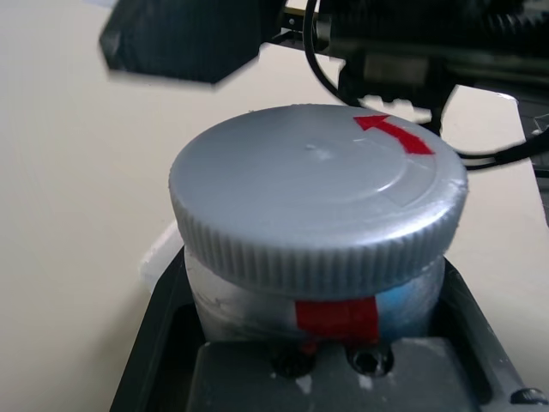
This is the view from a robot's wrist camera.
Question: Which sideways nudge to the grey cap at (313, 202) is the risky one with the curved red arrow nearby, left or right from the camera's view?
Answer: right

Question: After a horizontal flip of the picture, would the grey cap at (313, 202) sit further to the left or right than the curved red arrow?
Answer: right

